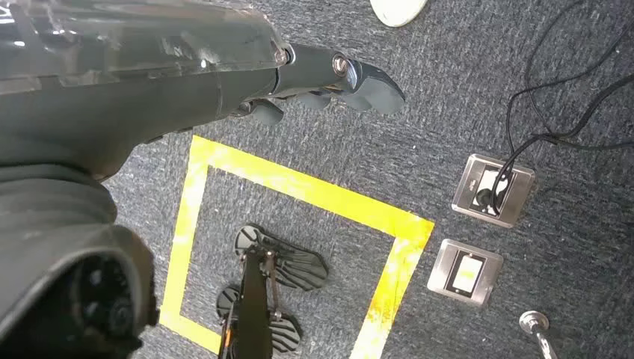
### In this image, which is closer: the spot at x=382, y=283 or the spot at x=213, y=342?
spot at x=382, y=283

### the camera and the spot at x=480, y=135 less than 1 m apart? True or false?
True.

### Let me know the depth of the spot at x=274, y=188. Measure in metres. Digits only.
0.712

